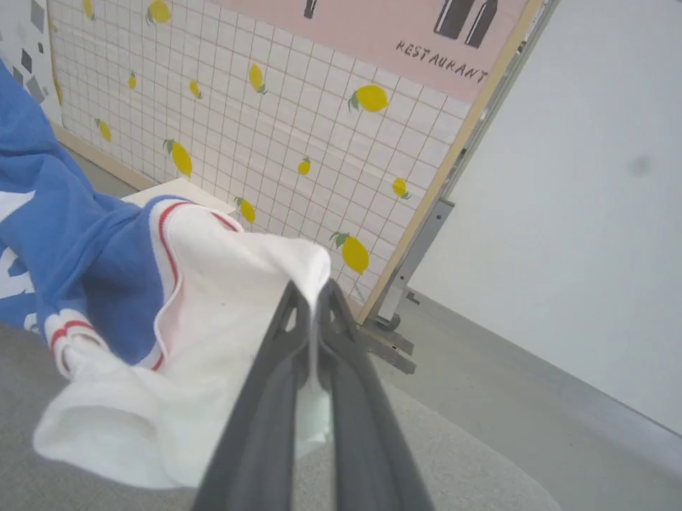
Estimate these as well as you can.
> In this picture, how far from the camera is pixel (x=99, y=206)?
195 millimeters
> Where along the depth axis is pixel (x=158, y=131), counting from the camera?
988 millimeters
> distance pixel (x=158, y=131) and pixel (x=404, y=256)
802 millimeters
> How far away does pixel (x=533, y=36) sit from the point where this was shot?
714 millimeters
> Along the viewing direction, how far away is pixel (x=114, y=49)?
919 millimeters
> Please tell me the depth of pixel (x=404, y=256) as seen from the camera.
935 millimeters
